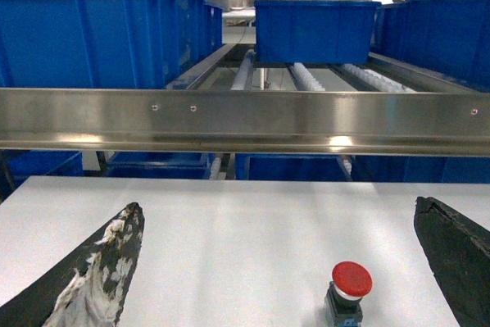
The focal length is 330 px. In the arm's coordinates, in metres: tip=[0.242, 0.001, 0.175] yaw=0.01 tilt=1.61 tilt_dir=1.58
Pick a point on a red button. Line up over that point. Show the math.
Red button: at (349, 292)
Spot straight below the gripper: below the picture
Offset right in the picture: about 0.082 m
Offset up in the picture: about 0.123 m
Picture right, in the arm's axes = (cos(yaw), sin(yaw)) = (cos(0.01), sin(0.01)) = (1.000, 0.010)
Picture up, in the arm's axes = (-sin(yaw), cos(yaw)) = (-0.010, 1.000)
Move = offset right * picture right + offset up * picture up = 0.082 * (1.000, 0.010) + 0.123 * (-0.010, 1.000) = (0.081, 0.124) m
Target = tip + move = (0.242, 0.001) + (0.081, 0.124) = (0.323, 0.125) m
Length of the move = sqrt(0.081^2 + 0.124^2) = 0.148 m
Already lined up (within 0.02 m)? 0.148 >= 0.02, so no
